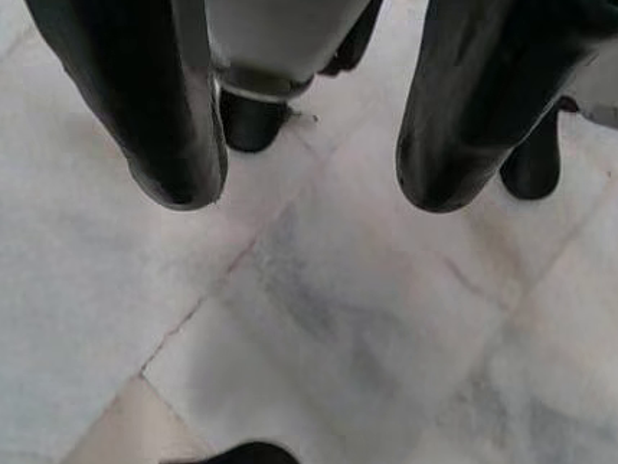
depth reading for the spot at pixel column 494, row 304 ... 25 inches.
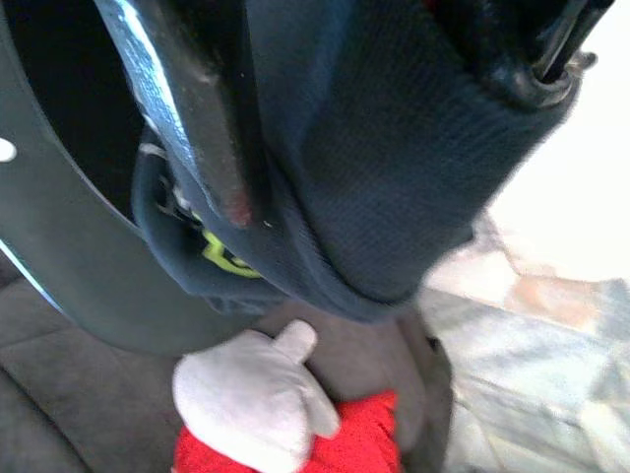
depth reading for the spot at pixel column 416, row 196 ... 3 inches.
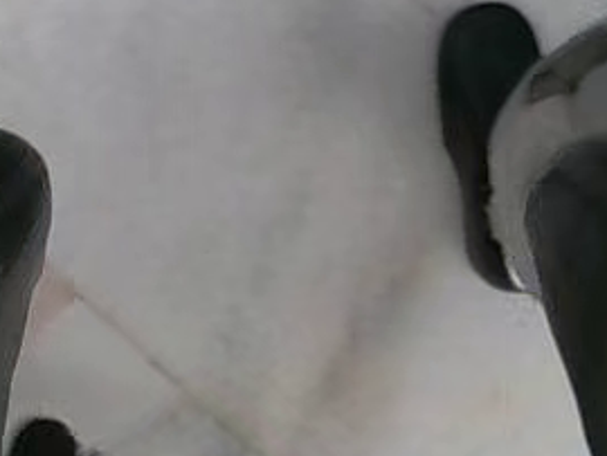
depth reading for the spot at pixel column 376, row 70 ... 24 inches.
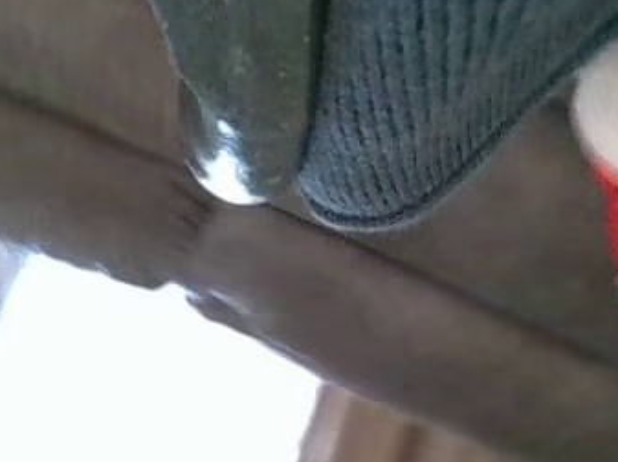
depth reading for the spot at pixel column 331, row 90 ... 3 inches.
